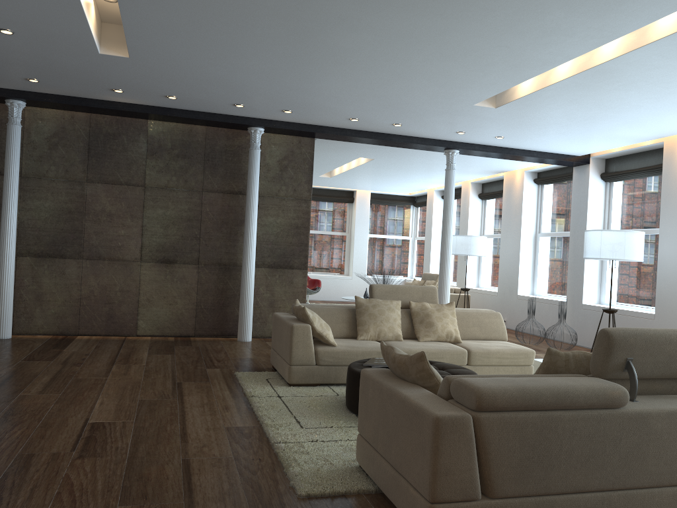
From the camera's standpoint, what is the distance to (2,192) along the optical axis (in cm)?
736

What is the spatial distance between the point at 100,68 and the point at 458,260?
919 centimetres

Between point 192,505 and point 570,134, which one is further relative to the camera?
point 570,134

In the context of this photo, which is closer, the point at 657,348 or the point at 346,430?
the point at 657,348

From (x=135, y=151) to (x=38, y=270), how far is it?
6.46ft

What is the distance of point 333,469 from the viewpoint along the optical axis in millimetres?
3330

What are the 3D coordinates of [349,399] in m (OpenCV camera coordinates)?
(0.08, 1.13, 4.55)

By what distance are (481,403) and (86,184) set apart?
661 cm

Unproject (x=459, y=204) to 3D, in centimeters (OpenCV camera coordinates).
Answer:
(293, -119, 1417)

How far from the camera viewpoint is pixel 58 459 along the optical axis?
10.8 feet

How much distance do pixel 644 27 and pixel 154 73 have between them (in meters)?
4.53

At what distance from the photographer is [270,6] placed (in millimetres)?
4222

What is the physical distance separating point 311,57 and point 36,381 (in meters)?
3.73

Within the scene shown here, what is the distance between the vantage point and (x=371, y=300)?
612 cm

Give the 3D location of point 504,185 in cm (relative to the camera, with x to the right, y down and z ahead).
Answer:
(329, -136, 1165)

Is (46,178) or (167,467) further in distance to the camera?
(46,178)

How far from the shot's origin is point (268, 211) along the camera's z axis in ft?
27.2

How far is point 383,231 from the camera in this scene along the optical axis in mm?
16394

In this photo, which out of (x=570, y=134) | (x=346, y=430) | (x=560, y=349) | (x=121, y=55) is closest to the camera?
(x=346, y=430)

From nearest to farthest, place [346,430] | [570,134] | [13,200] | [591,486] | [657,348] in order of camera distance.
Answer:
[591,486] < [657,348] < [346,430] < [13,200] < [570,134]

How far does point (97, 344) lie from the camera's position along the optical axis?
23.2ft

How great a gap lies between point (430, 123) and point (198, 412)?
15.8 feet

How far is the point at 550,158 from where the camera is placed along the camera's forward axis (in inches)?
357
